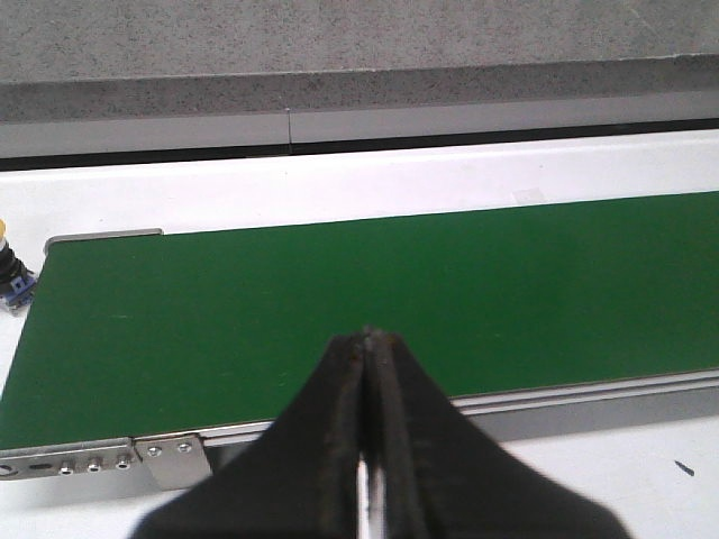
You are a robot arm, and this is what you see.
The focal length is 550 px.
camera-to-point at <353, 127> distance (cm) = 55.2
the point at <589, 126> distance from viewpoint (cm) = 59.5
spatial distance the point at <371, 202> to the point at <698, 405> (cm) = 30.1
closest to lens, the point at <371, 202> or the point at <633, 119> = point at <371, 202>
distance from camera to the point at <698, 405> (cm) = 38.6
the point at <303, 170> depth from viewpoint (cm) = 54.5
